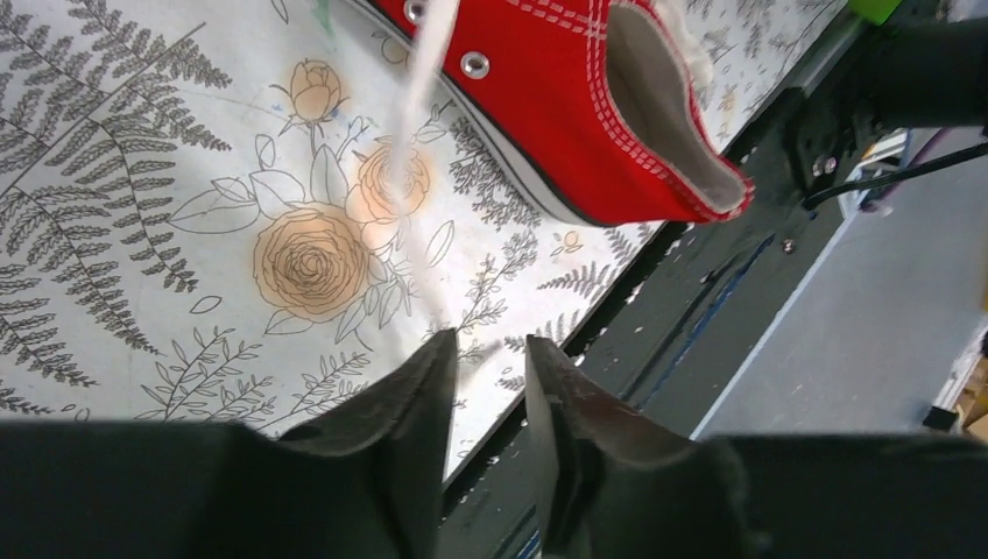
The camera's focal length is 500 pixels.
Distance from the fingertips to the red shoe at (567, 75): 8 centimeters.
To center on the sole at (523, 175), the arm must translate right.
The lateral correction needed for the floral cloth at (211, 302) is to the left.
